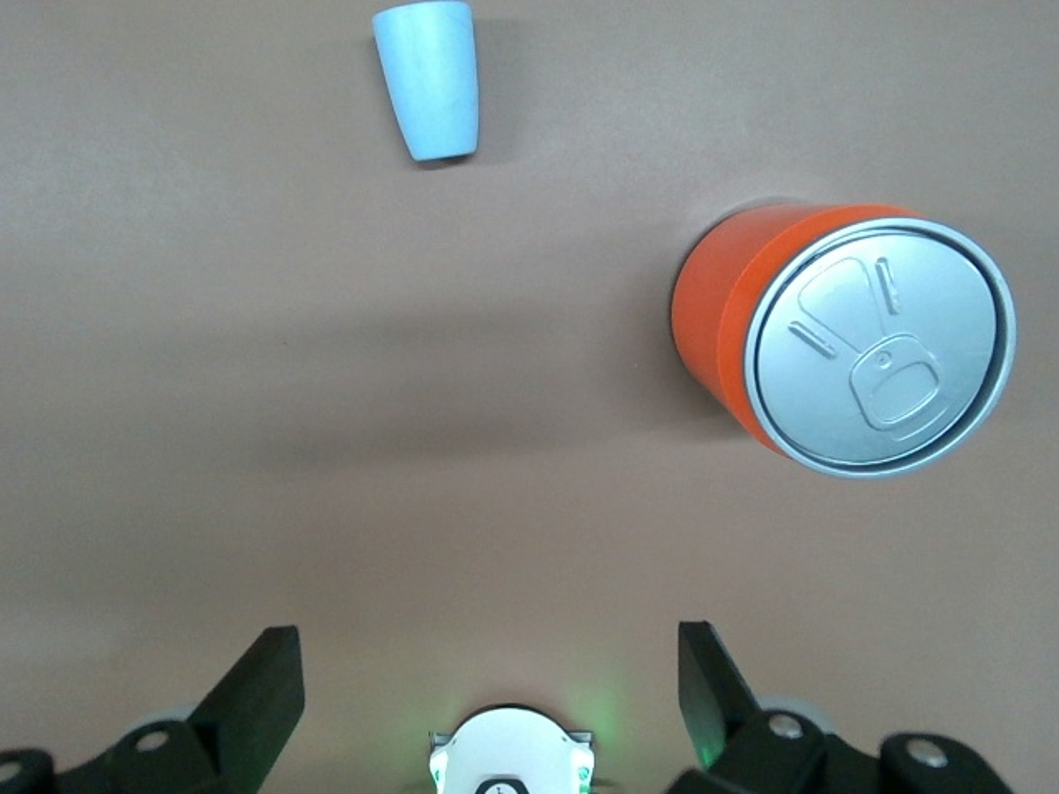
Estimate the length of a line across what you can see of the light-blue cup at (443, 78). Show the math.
Physical span: about 7.0 cm
Edges: (387, 86), (476, 74)
Span in the image = sqrt((476 - 387)^2 + (86 - 74)^2) = 90 px
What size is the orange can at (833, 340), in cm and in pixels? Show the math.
Physical span: about 23.5 cm
Edges: (675, 337), (1014, 344)
Span in the image = sqrt((1014 - 675)^2 + (344 - 337)^2) = 339 px
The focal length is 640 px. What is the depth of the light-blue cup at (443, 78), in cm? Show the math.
Distance from the camera = focal length * physical span / span in the image = 640 * 7.0 / 90 = 49.8 cm
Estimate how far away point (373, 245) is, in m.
0.580
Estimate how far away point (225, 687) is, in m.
0.122
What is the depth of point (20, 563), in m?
0.684
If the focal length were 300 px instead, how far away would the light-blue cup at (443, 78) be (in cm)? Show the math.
Distance from the camera = focal length * physical span / span in the image = 300 * 7.0 / 90 = 23.3 cm
